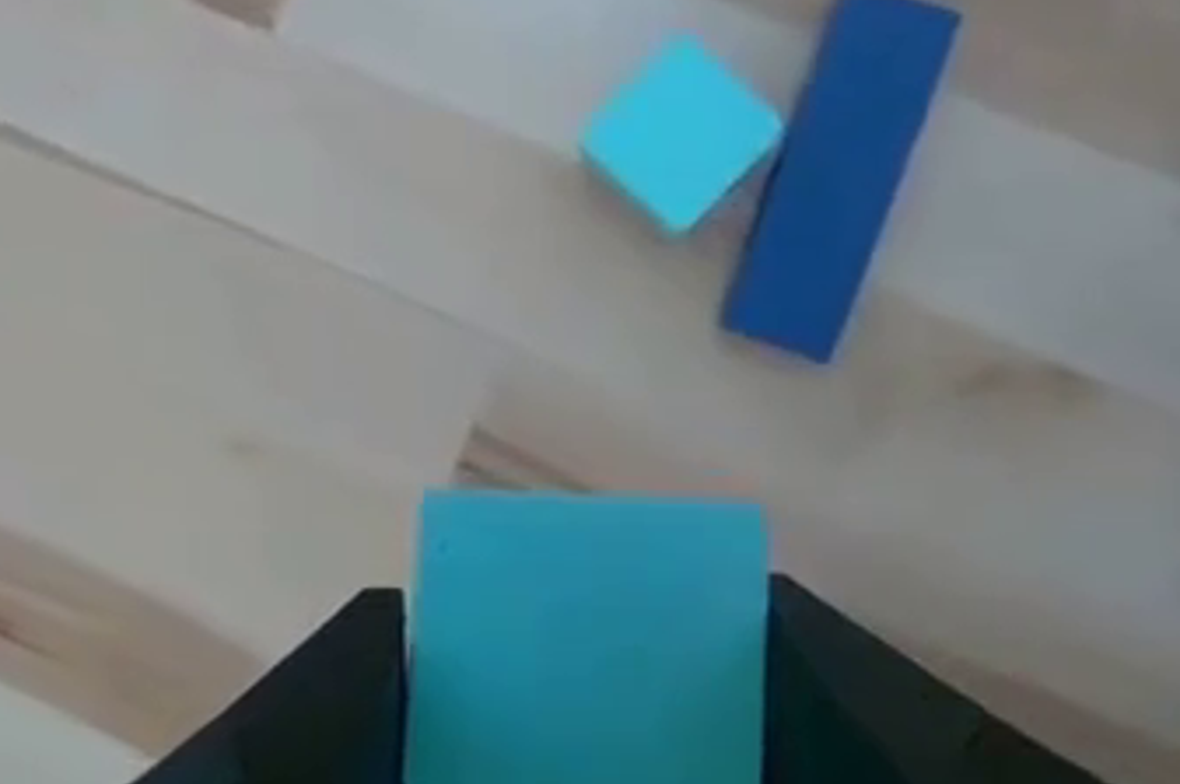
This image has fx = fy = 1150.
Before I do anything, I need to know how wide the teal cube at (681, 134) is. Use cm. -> About 3.3 centimetres.
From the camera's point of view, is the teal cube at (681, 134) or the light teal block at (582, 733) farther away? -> The teal cube.
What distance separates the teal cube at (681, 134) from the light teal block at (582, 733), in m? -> About 0.162 metres.
